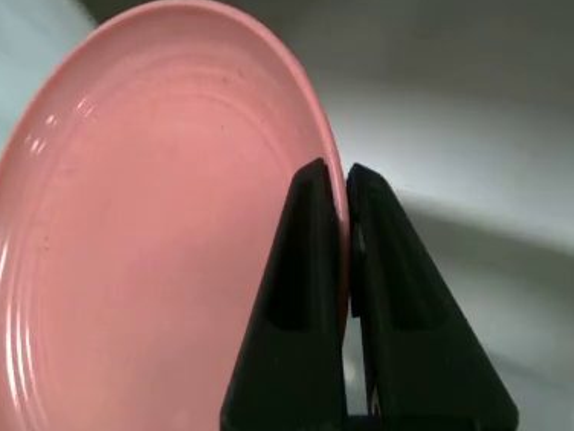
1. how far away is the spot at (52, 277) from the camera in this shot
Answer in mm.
187 millimetres
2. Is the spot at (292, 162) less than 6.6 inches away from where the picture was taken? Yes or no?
yes
